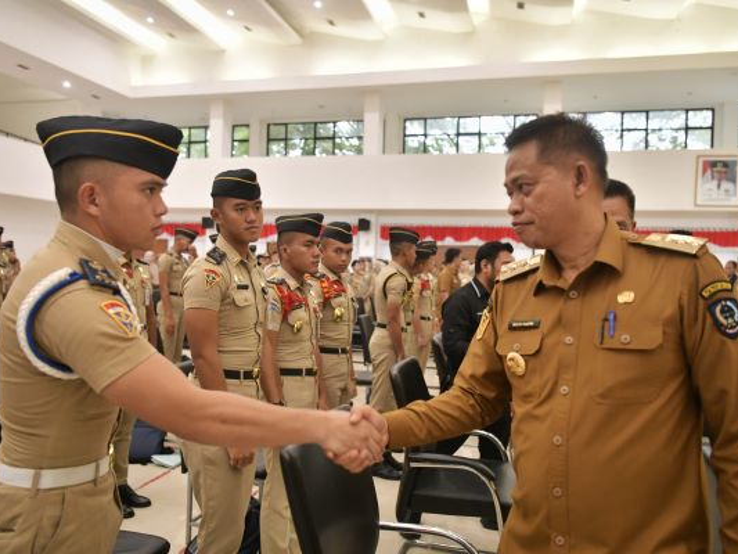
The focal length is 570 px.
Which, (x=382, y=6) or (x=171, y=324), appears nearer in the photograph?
(x=171, y=324)

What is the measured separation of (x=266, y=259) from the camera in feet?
32.0

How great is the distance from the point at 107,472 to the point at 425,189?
39.0ft

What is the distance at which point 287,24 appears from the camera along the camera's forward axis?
13.2m

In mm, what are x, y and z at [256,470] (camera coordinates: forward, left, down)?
(2729, 538, 926)

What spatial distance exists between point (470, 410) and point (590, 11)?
12938mm

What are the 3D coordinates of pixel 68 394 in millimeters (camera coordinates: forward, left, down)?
(1217, 644, 251)

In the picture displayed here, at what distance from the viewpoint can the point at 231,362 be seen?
2.47 m

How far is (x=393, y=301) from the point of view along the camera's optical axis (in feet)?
16.1

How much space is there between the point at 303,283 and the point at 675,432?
2.28m

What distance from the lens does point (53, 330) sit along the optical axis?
3.71 ft

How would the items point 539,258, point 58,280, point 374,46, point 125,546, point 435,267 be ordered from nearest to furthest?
point 58,280
point 539,258
point 125,546
point 435,267
point 374,46

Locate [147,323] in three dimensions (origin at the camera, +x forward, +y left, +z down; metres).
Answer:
(4.33, 1.69, 0.35)

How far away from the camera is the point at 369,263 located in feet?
40.3

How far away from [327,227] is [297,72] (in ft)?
36.0

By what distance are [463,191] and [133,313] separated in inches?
465

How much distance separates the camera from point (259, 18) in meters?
12.8

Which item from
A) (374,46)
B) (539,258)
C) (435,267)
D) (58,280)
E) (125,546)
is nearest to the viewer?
(58,280)

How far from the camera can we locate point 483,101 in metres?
14.0

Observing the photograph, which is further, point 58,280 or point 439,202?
point 439,202

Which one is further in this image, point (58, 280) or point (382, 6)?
point (382, 6)

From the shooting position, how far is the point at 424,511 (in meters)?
2.42

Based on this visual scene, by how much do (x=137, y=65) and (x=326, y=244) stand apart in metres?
13.5
